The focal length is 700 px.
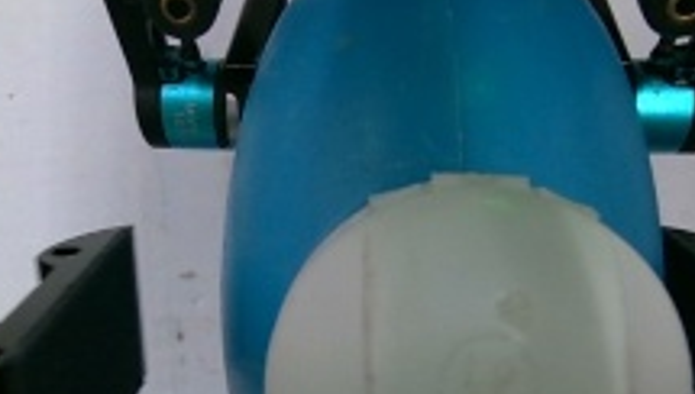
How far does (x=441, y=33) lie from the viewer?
0.071 meters

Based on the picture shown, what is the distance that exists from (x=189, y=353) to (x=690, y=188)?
265 mm

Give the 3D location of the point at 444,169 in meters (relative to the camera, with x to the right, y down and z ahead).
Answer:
(0.009, -0.002, 0.063)

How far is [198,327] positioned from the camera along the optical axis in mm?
357

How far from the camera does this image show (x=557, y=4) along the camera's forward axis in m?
0.095

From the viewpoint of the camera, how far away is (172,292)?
0.358m

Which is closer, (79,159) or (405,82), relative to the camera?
(405,82)

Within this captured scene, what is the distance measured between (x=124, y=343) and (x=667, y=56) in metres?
0.094

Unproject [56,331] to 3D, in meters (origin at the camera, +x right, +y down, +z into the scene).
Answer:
(-0.033, 0.015, 0.078)

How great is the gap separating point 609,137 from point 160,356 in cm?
31.2

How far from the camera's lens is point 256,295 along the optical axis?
0.278 ft

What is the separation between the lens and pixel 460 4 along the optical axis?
2.92 inches

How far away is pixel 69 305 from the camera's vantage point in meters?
0.082

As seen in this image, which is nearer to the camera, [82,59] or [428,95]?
[428,95]

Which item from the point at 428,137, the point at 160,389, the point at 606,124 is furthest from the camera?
the point at 160,389

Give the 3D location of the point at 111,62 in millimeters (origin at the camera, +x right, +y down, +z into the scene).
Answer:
(-121, -68, 362)

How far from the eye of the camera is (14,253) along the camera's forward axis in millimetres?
362

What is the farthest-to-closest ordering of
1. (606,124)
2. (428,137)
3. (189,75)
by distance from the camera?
(189,75) → (606,124) → (428,137)

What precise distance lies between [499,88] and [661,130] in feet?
0.199

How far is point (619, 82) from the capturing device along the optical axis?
0.095 metres

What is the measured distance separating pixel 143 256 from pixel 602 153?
1.007 feet

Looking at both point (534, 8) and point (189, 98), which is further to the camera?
point (189, 98)
